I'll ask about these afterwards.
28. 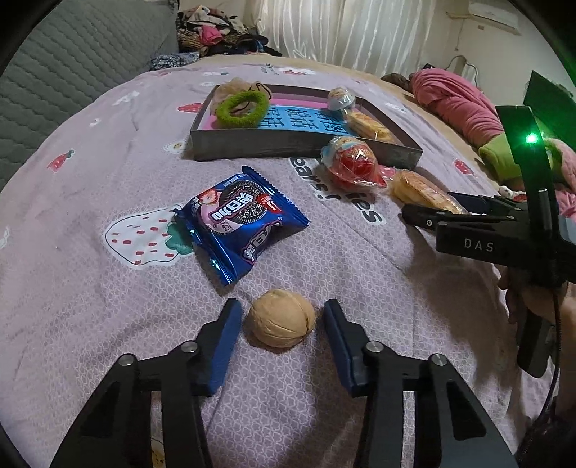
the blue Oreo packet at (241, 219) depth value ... 13 cm.
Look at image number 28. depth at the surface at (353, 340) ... 8 cm.
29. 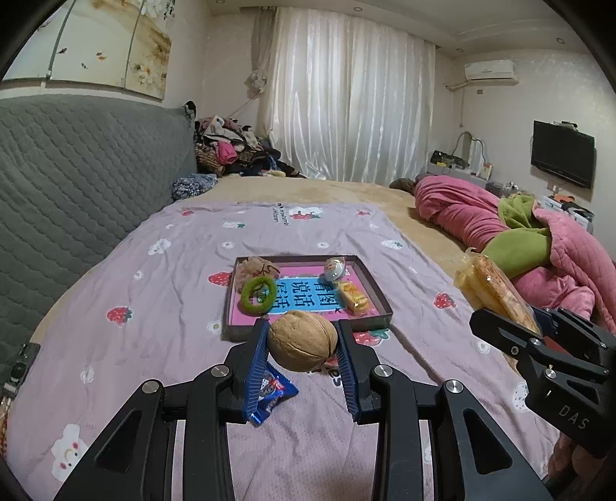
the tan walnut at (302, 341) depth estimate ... 10 cm.
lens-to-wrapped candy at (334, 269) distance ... 52 cm.
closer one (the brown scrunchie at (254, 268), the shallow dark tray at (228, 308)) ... The shallow dark tray.
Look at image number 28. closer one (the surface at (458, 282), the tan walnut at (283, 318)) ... The tan walnut at (283, 318).
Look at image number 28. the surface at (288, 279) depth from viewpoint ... 14 cm.
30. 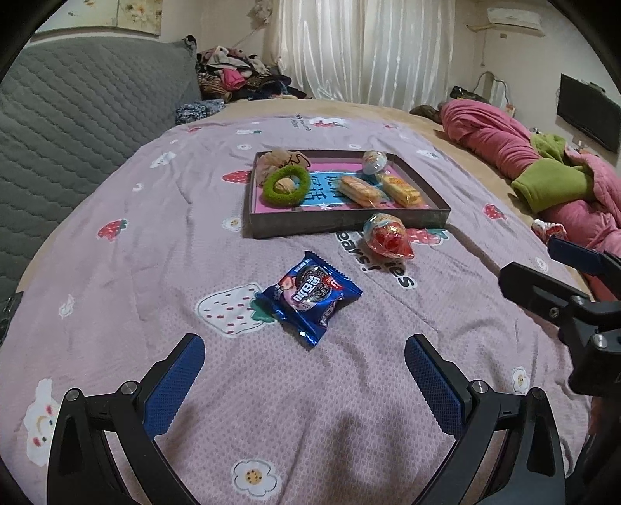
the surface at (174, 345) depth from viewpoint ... 18 cm.
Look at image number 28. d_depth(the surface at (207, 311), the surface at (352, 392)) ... 5 cm.
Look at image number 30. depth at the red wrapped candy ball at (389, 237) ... 25 cm.
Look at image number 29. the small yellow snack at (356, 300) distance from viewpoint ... 45 cm.
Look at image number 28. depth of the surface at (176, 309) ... 11 cm.
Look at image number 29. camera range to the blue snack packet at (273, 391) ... 28 cm.
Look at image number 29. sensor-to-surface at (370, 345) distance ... 39 cm.
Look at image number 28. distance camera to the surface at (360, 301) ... 13 cm.
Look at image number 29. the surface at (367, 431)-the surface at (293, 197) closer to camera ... The surface at (367, 431).
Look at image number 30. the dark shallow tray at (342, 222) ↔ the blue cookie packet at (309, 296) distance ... 14 cm.
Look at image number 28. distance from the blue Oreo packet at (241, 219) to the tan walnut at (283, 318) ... 7 cm.
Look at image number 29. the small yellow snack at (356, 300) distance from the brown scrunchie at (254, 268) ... 23 cm.
